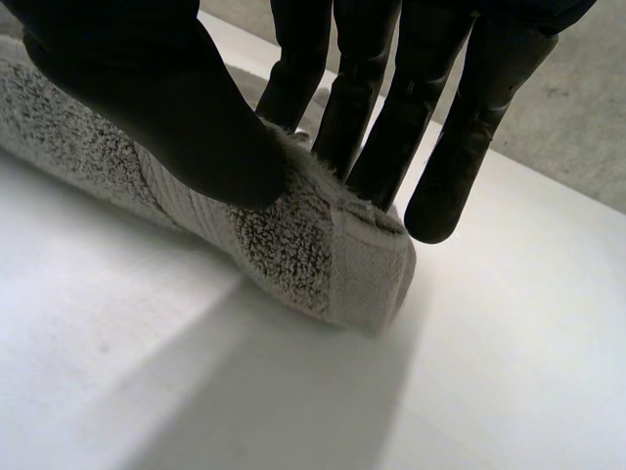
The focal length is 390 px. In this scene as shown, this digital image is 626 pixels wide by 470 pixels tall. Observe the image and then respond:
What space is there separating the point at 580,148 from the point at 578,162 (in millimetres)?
20

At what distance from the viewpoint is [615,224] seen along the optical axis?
49.9 centimetres

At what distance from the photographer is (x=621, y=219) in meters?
0.520

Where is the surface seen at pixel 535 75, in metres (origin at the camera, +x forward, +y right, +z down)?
(0.543, 0.321, -0.222)

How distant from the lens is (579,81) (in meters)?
0.524

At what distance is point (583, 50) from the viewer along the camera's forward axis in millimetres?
509

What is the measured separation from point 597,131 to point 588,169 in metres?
0.055

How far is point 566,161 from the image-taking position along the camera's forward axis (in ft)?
1.865

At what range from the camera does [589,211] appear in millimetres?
508

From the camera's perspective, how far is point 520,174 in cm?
54.7

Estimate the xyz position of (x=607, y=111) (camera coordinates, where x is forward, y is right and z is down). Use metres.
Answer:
(0.523, 0.409, -0.165)

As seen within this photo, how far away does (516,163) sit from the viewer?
58.1 centimetres

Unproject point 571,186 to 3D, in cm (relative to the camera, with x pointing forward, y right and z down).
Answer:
(57.7, 39.6, -6.8)

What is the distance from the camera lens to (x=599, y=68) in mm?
509
